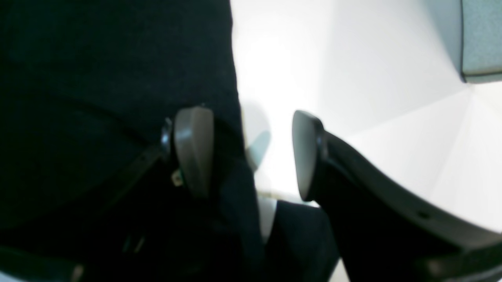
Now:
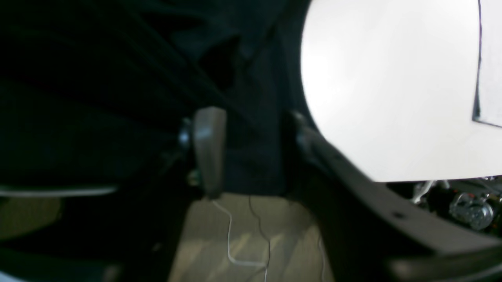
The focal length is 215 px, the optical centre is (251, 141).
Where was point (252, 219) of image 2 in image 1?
out of view
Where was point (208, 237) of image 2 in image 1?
out of view
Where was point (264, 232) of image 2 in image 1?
out of view
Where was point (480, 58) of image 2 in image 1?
out of view
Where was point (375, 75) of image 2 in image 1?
out of view
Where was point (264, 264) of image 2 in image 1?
out of view
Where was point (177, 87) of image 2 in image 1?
out of view
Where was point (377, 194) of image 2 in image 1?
on the gripper
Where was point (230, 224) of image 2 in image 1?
out of view
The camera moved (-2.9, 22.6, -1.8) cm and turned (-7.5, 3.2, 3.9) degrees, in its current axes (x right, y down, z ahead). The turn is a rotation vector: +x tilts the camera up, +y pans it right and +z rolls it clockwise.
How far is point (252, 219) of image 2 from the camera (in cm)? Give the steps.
Match in image 1: out of view, so can't triangulate
Depth by eye ≈ 101.1 cm
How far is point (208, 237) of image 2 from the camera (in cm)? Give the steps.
Match in image 1: out of view, so can't triangulate
Depth by eye ≈ 95.1 cm
